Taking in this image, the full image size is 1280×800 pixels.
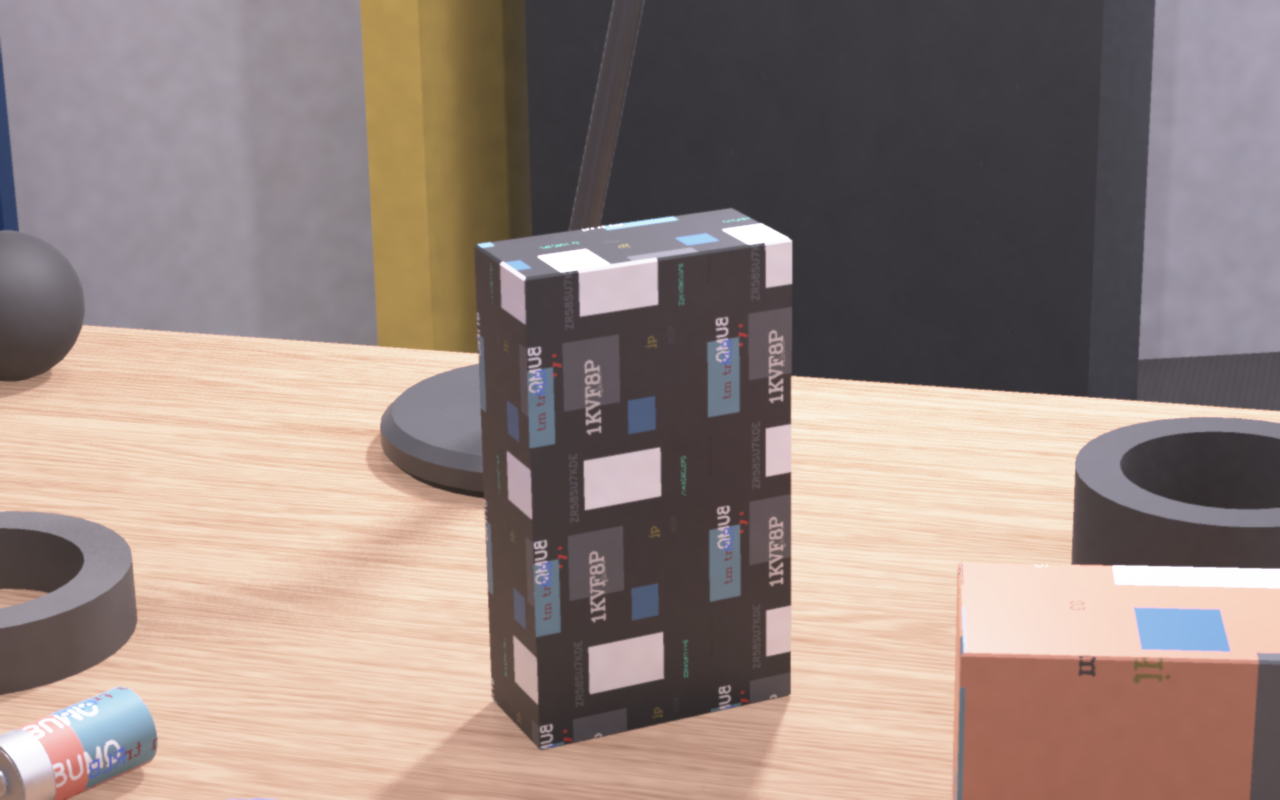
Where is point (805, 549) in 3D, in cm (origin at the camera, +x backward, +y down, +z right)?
(-101.1, 5.6, 6.2)

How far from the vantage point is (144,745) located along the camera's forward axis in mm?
840

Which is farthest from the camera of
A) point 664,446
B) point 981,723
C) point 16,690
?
point 16,690

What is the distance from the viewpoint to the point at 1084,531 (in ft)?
3.094

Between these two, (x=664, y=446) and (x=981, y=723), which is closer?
(x=981, y=723)

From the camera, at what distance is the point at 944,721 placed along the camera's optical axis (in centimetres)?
87.4

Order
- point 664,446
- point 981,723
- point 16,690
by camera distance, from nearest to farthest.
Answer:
point 981,723, point 664,446, point 16,690

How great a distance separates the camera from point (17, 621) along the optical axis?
0.902m

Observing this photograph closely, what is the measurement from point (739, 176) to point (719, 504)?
1.698 m

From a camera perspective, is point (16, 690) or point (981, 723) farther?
point (16, 690)

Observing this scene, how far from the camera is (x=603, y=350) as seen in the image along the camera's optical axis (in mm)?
824

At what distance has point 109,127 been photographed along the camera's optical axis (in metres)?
3.367

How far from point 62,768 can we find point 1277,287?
3002mm

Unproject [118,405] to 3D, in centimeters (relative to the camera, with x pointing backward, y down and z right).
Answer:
(-117.5, 0.2, -22.6)

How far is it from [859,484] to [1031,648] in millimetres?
329

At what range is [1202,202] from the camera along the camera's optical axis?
3.574 m

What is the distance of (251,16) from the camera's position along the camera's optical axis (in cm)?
334.3

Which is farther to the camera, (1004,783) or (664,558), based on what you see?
(664,558)

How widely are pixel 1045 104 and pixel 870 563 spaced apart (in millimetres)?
1504

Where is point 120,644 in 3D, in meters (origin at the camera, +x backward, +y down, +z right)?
(-0.937, 0.085, -0.180)

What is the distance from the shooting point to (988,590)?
78.4cm

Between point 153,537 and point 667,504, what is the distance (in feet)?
0.875

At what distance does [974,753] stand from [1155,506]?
193 mm
